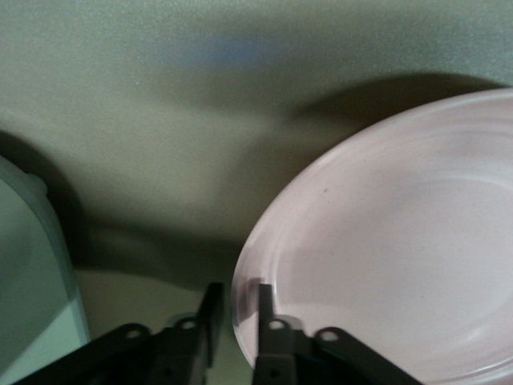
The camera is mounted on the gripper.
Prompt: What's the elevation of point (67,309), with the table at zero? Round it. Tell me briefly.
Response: Its height is 0.03 metres.

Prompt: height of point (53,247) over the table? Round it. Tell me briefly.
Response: It's 0.02 metres up.

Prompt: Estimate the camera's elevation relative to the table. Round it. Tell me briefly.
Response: It's 0.13 metres up.

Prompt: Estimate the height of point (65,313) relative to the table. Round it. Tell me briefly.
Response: Its height is 0.03 metres.

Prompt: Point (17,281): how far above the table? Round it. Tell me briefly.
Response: It's 0.04 metres up.

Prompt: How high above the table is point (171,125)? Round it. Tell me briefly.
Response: It's 0.00 metres up.

